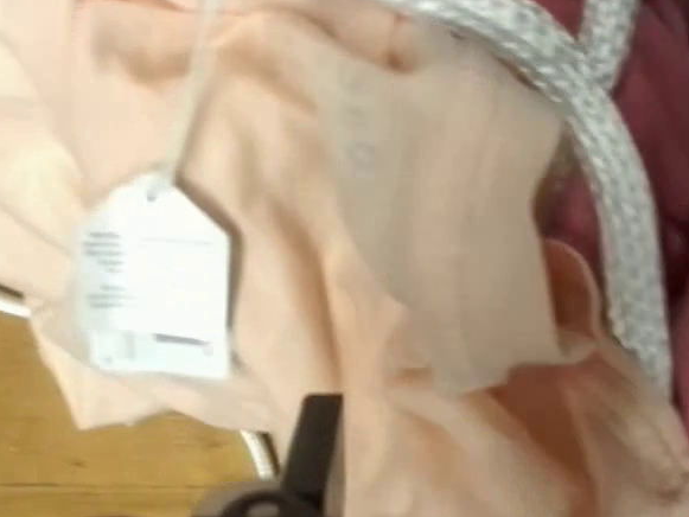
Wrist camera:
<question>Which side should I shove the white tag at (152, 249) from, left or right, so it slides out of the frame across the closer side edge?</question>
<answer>Right.</answer>
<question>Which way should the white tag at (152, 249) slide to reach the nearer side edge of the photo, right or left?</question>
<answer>Left.</answer>
